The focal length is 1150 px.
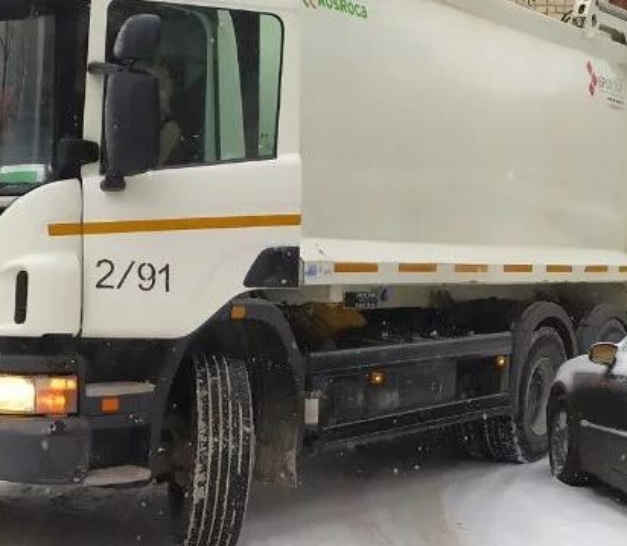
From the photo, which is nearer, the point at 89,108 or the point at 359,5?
the point at 89,108

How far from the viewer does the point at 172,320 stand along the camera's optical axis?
5.15m

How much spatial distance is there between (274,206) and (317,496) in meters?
2.34

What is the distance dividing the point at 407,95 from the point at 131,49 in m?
2.34

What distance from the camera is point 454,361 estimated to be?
7.30 metres

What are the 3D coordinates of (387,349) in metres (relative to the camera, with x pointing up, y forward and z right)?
(-0.43, 6.69, 0.43)

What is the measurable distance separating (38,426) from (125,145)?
1.20m

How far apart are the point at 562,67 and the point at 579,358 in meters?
2.44

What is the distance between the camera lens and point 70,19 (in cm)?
482

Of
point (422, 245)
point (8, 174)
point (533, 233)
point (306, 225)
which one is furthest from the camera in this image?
point (533, 233)

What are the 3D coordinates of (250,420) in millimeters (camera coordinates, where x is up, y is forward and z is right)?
(-679, 5495, -292)

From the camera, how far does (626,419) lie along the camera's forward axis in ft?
20.8

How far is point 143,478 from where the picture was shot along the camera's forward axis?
201 inches

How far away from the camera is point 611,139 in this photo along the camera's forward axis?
933 cm

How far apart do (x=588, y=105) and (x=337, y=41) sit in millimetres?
3615

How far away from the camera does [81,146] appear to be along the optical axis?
485cm

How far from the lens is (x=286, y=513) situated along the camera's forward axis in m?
6.63

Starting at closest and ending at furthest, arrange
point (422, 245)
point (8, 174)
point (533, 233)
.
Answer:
point (8, 174)
point (422, 245)
point (533, 233)

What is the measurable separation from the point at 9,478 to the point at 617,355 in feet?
11.7

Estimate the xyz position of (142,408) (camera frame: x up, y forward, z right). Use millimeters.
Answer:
(-577, 5107, -737)

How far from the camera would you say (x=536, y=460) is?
8.37 metres

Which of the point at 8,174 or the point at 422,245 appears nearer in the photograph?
the point at 8,174

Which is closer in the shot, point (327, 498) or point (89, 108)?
point (89, 108)
